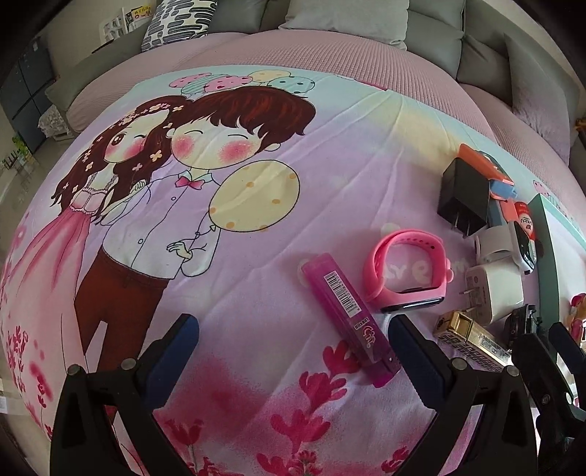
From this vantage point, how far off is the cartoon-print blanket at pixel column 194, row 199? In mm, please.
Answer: I'd estimate 152mm.
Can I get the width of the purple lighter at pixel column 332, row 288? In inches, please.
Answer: Looks like 0.7in.
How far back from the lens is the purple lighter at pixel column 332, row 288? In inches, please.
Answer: Depth: 4.6in.
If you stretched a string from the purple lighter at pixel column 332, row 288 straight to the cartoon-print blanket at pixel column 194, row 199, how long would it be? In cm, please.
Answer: My estimate is 11.6cm.
